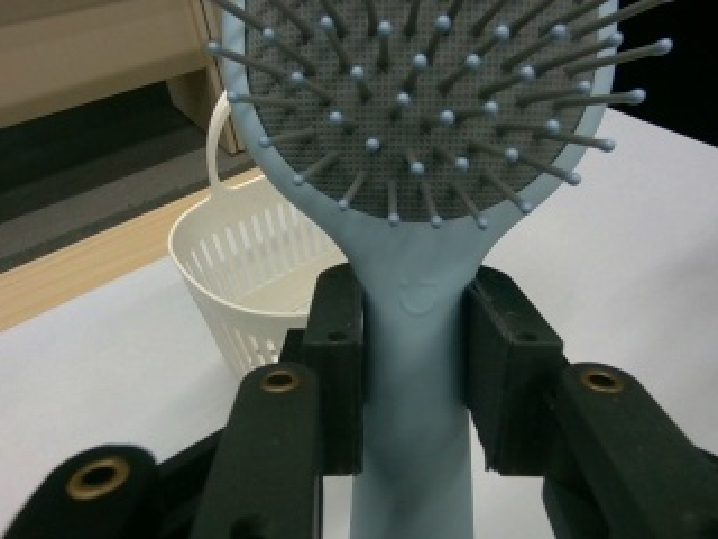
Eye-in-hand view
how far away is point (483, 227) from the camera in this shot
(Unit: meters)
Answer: roughly 0.076 meters
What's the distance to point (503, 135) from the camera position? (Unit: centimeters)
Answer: roughly 8.0 centimeters
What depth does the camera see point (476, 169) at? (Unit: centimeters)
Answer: roughly 8.1 centimeters
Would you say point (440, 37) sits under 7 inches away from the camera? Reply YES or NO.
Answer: YES
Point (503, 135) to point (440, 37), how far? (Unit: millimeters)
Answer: roughly 19 millimeters
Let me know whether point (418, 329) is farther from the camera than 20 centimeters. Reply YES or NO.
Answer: NO
